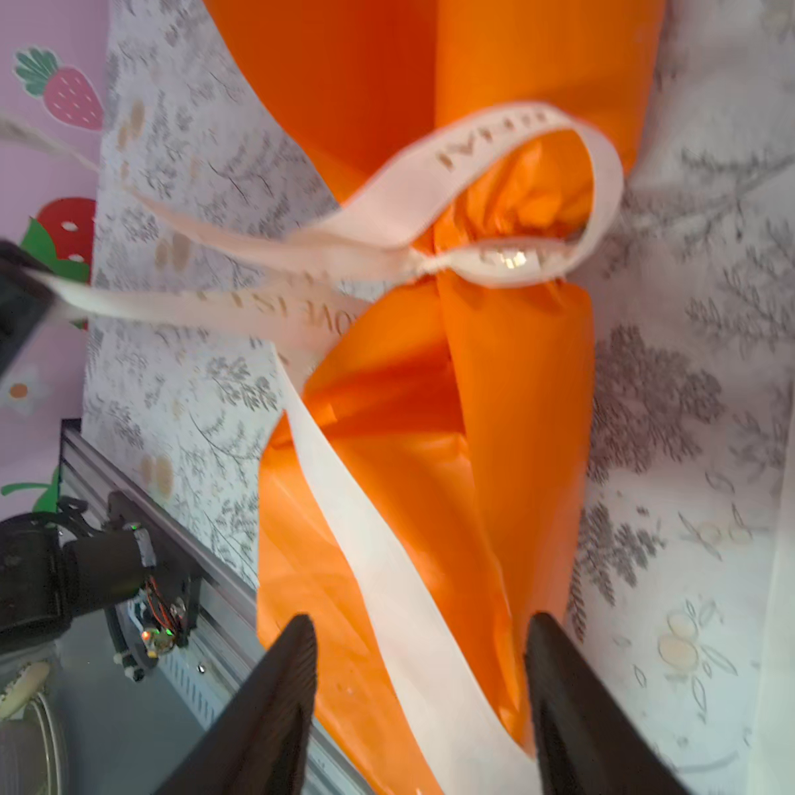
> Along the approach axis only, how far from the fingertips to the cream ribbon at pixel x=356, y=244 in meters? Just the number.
0.095
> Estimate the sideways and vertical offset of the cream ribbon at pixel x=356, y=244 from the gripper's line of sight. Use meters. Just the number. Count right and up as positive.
-0.020, 0.060
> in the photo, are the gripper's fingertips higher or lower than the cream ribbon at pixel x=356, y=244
lower
